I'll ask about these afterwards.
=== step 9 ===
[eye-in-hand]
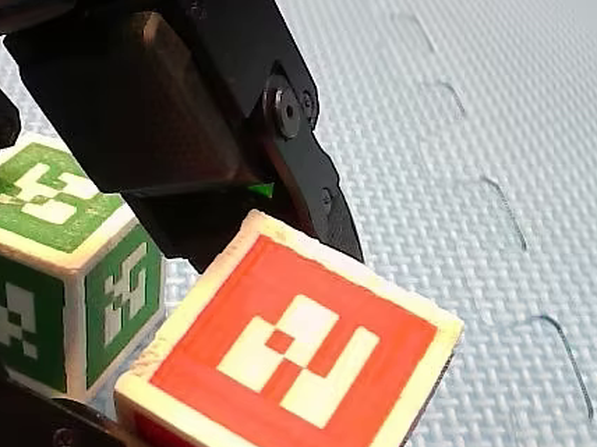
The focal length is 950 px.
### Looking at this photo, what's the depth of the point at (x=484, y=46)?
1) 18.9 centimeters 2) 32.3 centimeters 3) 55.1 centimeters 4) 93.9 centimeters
2)

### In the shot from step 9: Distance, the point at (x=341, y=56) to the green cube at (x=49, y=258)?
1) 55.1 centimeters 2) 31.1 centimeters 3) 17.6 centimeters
3)

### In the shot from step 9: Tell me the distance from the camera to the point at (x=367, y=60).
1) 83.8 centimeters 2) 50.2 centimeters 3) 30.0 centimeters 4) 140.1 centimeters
3)

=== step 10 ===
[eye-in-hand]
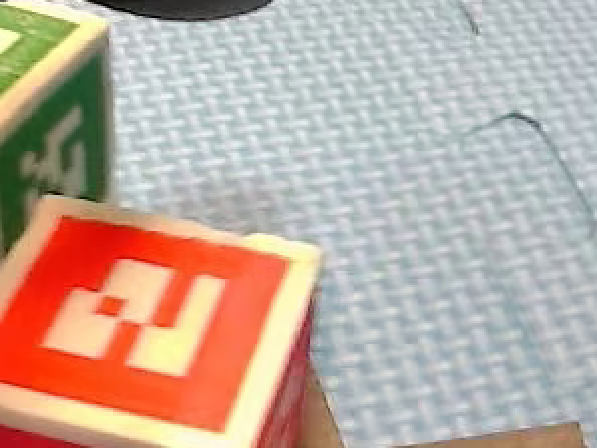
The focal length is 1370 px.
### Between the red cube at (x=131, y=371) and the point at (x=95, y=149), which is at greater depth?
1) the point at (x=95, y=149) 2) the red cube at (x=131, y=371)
1)

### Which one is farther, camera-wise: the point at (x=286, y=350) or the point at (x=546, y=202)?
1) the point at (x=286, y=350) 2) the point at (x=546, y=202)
2)

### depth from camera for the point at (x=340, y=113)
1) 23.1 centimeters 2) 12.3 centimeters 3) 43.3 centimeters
1)

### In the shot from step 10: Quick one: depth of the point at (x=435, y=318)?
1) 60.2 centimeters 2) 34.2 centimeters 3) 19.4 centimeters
3)

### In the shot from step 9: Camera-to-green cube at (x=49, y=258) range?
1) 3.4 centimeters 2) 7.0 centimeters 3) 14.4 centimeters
3)

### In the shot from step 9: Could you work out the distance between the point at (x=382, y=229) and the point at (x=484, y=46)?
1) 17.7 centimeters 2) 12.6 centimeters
2)

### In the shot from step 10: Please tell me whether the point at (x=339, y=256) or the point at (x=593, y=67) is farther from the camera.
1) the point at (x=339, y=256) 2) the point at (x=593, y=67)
2)

